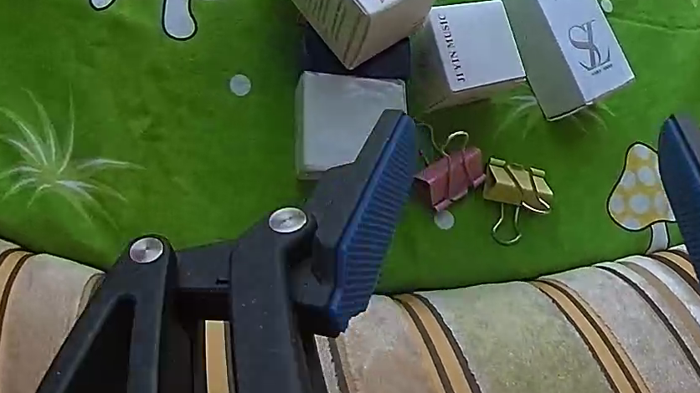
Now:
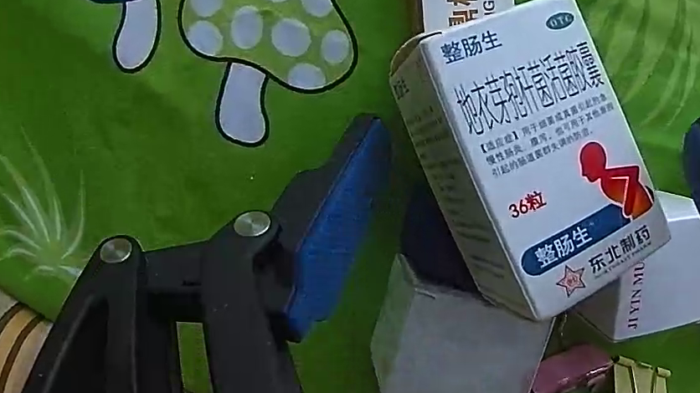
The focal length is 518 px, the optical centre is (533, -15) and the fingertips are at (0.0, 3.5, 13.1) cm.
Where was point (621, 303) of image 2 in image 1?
[440, 47]
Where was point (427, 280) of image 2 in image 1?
[313, 73]
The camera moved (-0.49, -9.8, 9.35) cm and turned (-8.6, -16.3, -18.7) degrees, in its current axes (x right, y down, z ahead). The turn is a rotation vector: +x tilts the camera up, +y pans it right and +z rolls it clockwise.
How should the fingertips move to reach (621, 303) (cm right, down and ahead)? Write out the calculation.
In image 1: (440, 47)
Lens distortion: too large to triangulate
Estimated depth ~ 13.1 cm
Right of the camera ~ 2.6 cm
Down from the camera ~ 9.4 cm
From the fingertips = (right, down, depth) - fingertips = (2.6, 9.4, 13.1) - (0.0, 3.5, 13.1) = (2.6, 5.9, 0.0) cm
Between the fingers? no
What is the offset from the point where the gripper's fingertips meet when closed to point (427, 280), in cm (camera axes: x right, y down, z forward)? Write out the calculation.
In image 1: (313, 73)
Lens distortion: too large to triangulate
Estimated depth ~ 12.2 cm
Right of the camera ~ -2.9 cm
Down from the camera ~ 8.0 cm
From the fingertips = (right, down, depth) - fingertips = (-2.9, 8.0, 12.2) - (0.0, 3.5, 13.1) = (-2.9, 4.5, -0.9) cm
Between the fingers? no
